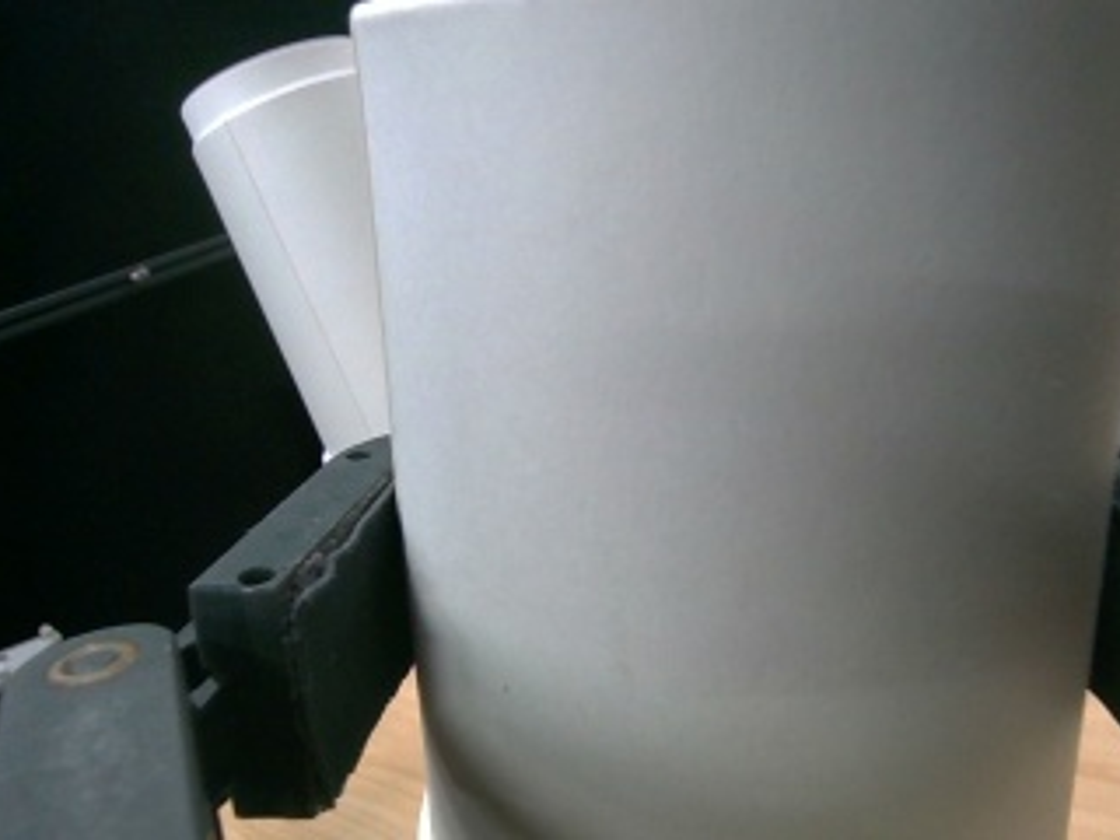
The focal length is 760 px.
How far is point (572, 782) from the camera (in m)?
0.068
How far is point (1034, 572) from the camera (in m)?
0.066
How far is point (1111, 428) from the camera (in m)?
0.068
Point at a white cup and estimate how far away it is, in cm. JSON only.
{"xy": [757, 218], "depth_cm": 5.3}
